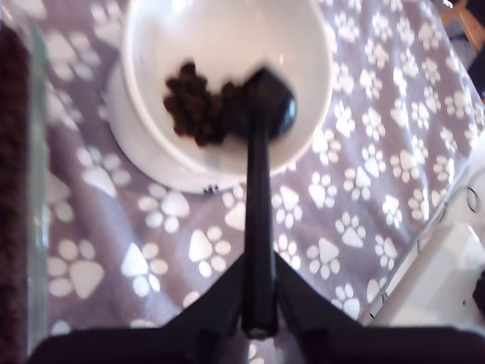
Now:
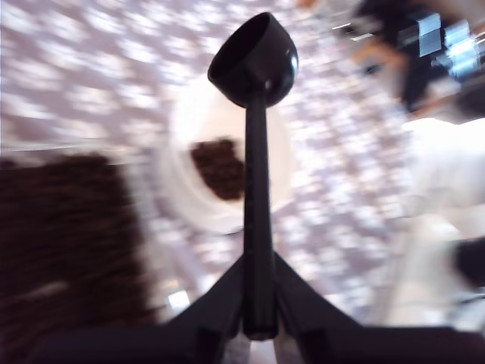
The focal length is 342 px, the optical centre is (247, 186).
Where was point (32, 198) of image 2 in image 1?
out of view
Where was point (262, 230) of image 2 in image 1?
on the gripper
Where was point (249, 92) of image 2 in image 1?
moved
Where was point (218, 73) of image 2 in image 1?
moved
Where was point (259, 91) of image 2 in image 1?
moved
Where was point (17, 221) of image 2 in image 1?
out of view
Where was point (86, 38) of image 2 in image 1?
out of view
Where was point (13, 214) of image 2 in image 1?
out of view
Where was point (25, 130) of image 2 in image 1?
out of view
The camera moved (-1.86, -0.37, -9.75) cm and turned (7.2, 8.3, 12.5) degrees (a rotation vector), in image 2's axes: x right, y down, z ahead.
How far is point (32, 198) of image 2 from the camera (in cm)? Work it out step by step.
Same point in image 1: out of view, so can't triangulate
Depth ~ 21.8 cm
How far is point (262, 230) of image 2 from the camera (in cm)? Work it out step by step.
Same point in image 1: it moves with the camera, so can't triangulate
Depth ~ 10.6 cm
